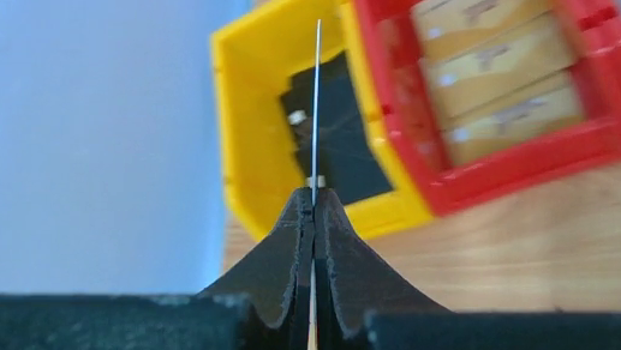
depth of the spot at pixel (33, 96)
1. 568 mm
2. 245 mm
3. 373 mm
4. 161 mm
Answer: 3
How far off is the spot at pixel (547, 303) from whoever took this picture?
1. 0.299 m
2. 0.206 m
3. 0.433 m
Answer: 1
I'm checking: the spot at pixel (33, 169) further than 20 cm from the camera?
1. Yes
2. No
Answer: 1
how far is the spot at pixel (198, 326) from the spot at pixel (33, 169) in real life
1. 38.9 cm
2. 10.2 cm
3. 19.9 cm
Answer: 1
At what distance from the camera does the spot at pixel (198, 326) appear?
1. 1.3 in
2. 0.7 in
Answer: 1
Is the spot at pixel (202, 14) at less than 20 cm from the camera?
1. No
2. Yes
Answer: 1
